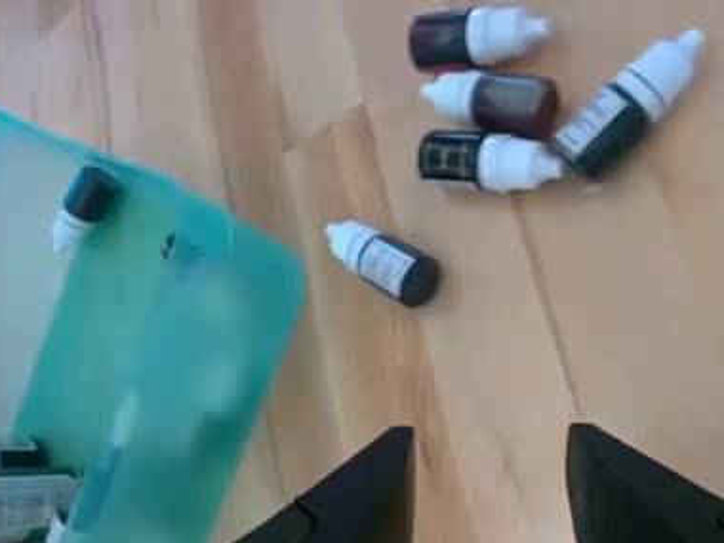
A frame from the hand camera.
Query: The dark bottle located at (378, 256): which way does the translucent green tray located at (35, 334) have to move to get there, right or left?
Result: Right.
Query: Tell me whether the white cap located at (517, 162) has to head closer to the camera or farther from the camera to reach the translucent green tray located at (35, 334).
Result: Farther.
Query: The dark bottle stays where it is. Does the white cap located at (517, 162) need to be moved left or right to reach it?
Result: Left.
